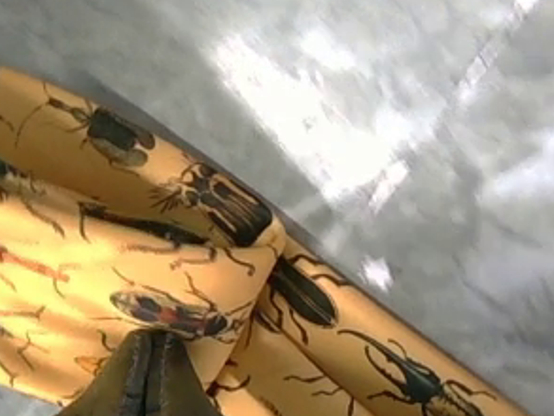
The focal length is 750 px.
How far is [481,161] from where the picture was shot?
134 millimetres

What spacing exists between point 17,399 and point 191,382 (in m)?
0.11

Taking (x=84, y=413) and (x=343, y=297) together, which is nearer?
(x=84, y=413)

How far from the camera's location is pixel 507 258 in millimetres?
136

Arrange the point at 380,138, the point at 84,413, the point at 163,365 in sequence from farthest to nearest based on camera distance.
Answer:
the point at 380,138
the point at 163,365
the point at 84,413

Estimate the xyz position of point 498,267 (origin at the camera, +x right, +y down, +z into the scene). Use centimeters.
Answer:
(3.9, 1.1, 13.7)

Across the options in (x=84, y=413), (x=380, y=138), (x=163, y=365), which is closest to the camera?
(x=84, y=413)

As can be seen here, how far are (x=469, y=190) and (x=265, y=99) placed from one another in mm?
41

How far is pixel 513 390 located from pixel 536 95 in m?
0.05

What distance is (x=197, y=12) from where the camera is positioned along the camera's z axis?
0.483 ft

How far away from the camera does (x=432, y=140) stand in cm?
13.6

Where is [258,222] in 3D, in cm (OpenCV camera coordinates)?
(-0.4, 0.3, 14.5)

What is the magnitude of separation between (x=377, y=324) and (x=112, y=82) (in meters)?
0.07

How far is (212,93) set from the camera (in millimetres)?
150

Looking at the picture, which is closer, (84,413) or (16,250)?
(84,413)

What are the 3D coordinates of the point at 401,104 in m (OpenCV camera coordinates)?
(0.022, -0.018, 0.137)

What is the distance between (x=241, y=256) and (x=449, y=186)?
0.04 metres

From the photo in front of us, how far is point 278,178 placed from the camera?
0.15 m

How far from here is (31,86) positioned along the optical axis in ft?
0.46

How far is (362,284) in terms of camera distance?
14.8cm

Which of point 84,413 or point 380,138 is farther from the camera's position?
point 380,138

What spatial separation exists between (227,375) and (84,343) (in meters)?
0.03

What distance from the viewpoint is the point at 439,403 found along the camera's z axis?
14.0 centimetres
